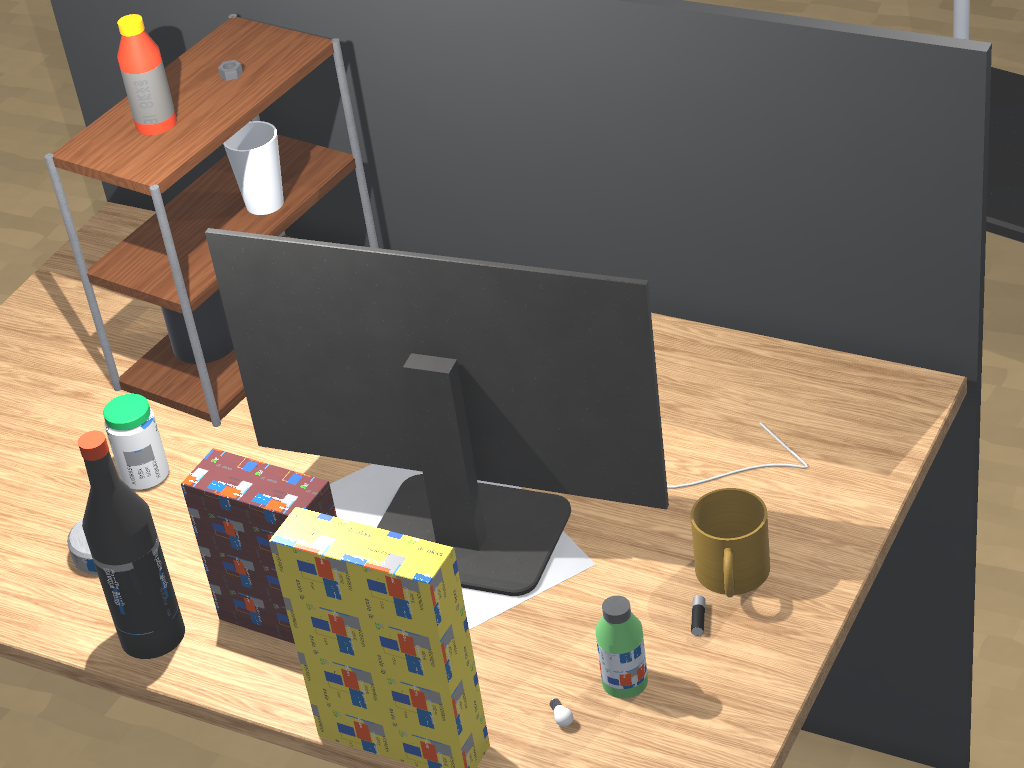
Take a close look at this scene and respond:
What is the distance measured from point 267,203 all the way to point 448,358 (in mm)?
522

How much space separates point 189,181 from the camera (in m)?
3.12

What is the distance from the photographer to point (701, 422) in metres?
2.66

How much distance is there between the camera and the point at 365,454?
8.250 ft

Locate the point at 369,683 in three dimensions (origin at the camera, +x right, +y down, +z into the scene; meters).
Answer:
(-0.148, 0.312, 2.223)

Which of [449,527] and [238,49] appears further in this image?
[238,49]

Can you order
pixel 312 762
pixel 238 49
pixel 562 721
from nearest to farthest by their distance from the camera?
pixel 562 721, pixel 238 49, pixel 312 762

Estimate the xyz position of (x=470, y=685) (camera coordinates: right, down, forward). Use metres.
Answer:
(-0.043, 0.312, 2.212)

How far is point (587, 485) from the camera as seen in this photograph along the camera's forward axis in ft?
7.94

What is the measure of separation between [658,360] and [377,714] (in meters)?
0.72

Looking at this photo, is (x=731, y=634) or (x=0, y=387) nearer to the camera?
(x=731, y=634)

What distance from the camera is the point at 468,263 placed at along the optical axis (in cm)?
226.9

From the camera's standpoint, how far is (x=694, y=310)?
282.7 centimetres

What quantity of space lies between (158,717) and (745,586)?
4.434ft

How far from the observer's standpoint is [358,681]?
87.78 inches

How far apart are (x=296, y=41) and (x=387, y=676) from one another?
3.119 ft

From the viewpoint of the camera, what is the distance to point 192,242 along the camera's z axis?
275.7 centimetres
